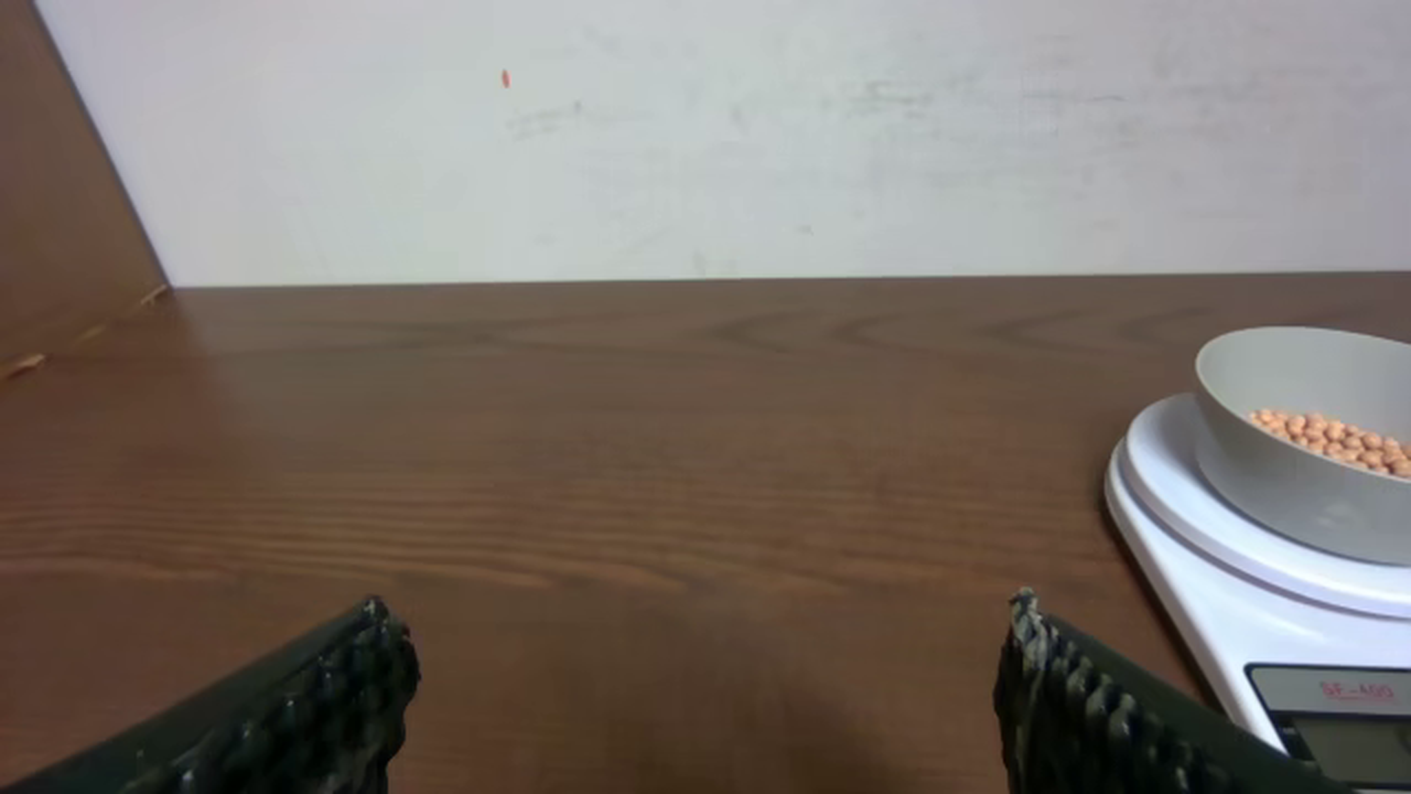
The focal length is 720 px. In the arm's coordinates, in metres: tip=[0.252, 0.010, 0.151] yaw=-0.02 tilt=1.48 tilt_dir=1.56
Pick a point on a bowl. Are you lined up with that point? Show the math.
Bowl: at (1301, 371)
Spot straight below the gripper: below the picture
Gap right in the picture ≈ 0.272 m
Gap up in the picture ≈ 0.225 m
Picture right, in the arm's axes = (cos(yaw), sin(yaw)) = (cos(-0.02), sin(-0.02)) = (1.000, -0.020)
Picture up, in the arm's axes = (-sin(yaw), cos(yaw)) = (0.020, 1.000)
Move = gap right · picture right + gap up · picture up = 0.272 · (1.000, -0.020) + 0.225 · (0.020, 1.000) = (0.277, 0.220) m
New position = tip + move = (0.252, 0.010) + (0.277, 0.220) = (0.529, 0.230) m
Distance to move = √(0.277² + 0.220²) = 0.354 m
Lined up (within 0.02 m)? 0.354 ≥ 0.02, so no
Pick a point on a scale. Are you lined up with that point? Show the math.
Scale: at (1290, 614)
Spot straight below the gripper: below the picture
Gap right in the picture ≈ 0.210 m
Gap up in the picture ≈ 0.119 m
Picture right, in the arm's axes = (cos(yaw), sin(yaw)) = (cos(-0.02), sin(-0.02)) = (1.000, -0.020)
Picture up, in the arm's axes = (-sin(yaw), cos(yaw)) = (0.020, 1.000)
Move = gap right · picture right + gap up · picture up = 0.210 · (1.000, -0.020) + 0.119 · (0.020, 1.000) = (0.212, 0.115) m
New position = tip + move = (0.252, 0.010) + (0.212, 0.115) = (0.464, 0.125) m
Distance to move = √(0.212² + 0.115²) = 0.241 m
Lined up (within 0.02 m)? 0.241 ≥ 0.02, so no
